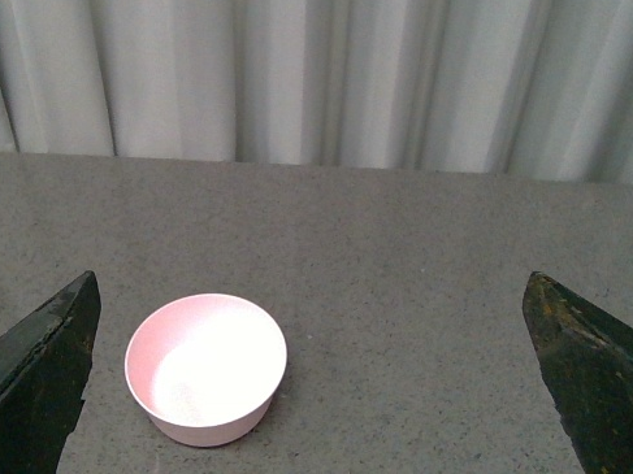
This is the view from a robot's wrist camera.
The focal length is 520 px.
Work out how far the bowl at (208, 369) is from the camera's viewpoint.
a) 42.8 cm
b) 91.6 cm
a
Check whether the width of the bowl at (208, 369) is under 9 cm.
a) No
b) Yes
a
